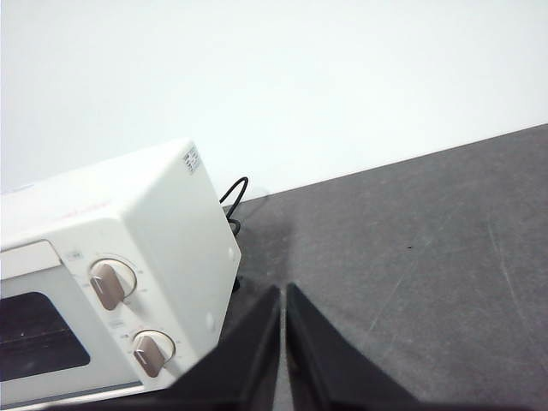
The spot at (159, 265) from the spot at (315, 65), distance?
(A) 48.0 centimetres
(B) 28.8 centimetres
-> (A)
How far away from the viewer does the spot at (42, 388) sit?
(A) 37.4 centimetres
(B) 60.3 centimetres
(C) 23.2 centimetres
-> (A)
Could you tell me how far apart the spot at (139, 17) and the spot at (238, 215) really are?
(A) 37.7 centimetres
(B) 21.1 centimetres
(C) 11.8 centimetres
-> (A)
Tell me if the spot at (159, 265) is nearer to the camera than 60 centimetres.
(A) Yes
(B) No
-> (A)
